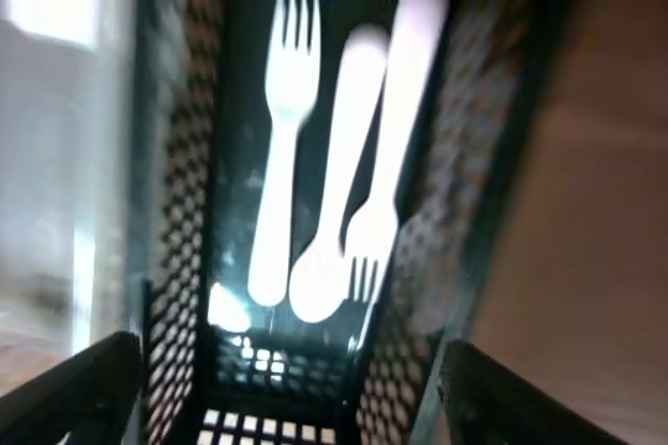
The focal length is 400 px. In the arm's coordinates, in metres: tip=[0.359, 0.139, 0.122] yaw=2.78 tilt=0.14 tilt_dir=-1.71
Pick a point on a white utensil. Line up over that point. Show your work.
White utensil: at (318, 283)
Spot straight below the gripper: (297, 217)
Error right in the image: about 0.013 m
Error up in the image: about -0.039 m
Image right, in the arm's axes = (cos(yaw), sin(yaw)) = (cos(2.78), sin(2.78)) = (-0.935, 0.354)
Image up, in the arm's axes = (-sin(yaw), cos(yaw)) = (-0.354, -0.935)
Move = error right * image right + error up * image up = 0.013 * (-0.935, 0.354) + (-0.039) * (-0.354, -0.935) = (0.002, 0.041) m
Target = tip + move = (0.359, 0.139) + (0.002, 0.041) = (0.361, 0.180) m
Distance to move = sqrt(0.002^2 + 0.041^2) = 0.041 m
Lined up to begin with (within 0.02 m)? 0.041 >= 0.02, so no
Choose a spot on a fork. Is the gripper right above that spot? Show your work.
Fork: at (293, 56)
Spot straight below the gripper: (297, 217)
Error right in the image: about -0.002 m
Error up in the image: about 0.081 m
Image right, in the arm's axes = (cos(yaw), sin(yaw)) = (cos(2.78), sin(2.78)) = (-0.935, 0.354)
Image up, in the arm's axes = (-sin(yaw), cos(yaw)) = (-0.354, -0.935)
Move = error right * image right + error up * image up = -0.002 * (-0.935, 0.354) + 0.081 * (-0.354, -0.935) = (-0.027, -0.076) m
Target = tip + move = (0.359, 0.139) + (-0.027, -0.076) = (0.332, 0.063) m
Distance to move = sqrt((-0.027)^2 + (-0.076)^2) = 0.081 m
Lined up (within 0.02 m)? 0.081 >= 0.02, so no
